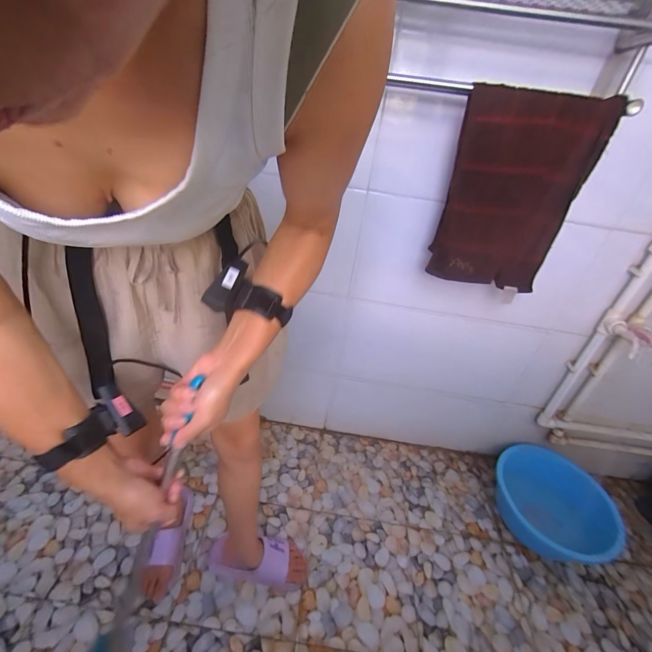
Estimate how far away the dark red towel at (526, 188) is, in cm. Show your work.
Edges: (551, 91), (498, 289)
Actual span ≈ 40.7 cm
Apparent span = √((551 − 498)² + (289 − 91)²) = 205 px
Focal length ≈ 320 px
Depth = focal length × actual span / apparent span = 320 × 40.7 / 205 = 63.5 cm
